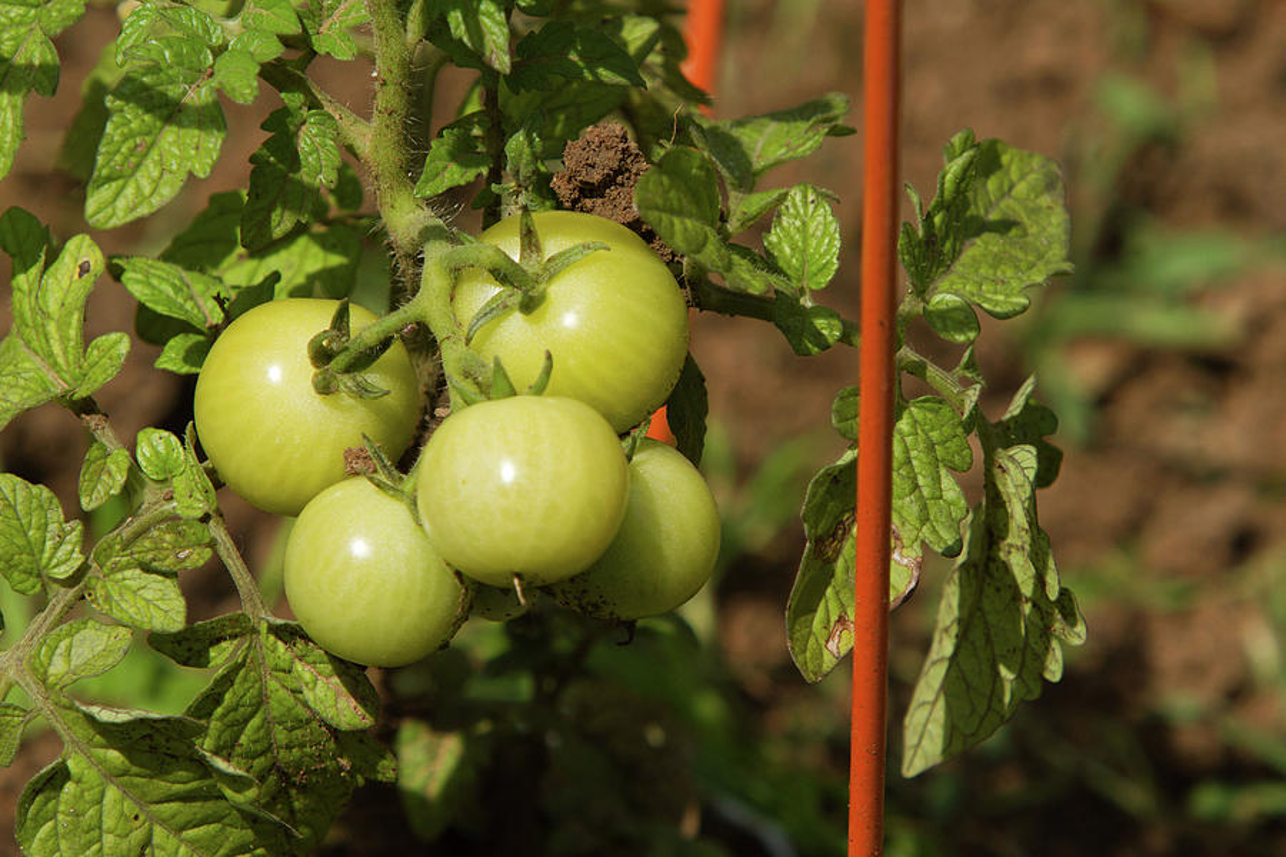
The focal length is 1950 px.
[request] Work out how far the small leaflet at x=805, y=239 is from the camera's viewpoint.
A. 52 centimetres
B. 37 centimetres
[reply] A. 52 centimetres
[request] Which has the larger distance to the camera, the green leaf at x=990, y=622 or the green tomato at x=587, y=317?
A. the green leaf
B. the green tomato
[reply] A. the green leaf
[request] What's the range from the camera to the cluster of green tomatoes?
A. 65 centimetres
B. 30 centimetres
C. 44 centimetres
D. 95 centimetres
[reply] C. 44 centimetres
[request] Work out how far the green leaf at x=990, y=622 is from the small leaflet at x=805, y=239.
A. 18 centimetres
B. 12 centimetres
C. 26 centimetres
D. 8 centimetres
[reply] B. 12 centimetres
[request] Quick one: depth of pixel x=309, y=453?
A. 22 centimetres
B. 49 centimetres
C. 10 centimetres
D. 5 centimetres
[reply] B. 49 centimetres
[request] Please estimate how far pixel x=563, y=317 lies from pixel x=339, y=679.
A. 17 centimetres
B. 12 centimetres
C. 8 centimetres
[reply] B. 12 centimetres
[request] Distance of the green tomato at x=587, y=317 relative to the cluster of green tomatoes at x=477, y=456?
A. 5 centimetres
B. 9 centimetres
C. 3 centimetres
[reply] A. 5 centimetres
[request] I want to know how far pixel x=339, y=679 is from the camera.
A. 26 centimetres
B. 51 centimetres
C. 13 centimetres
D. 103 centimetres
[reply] B. 51 centimetres
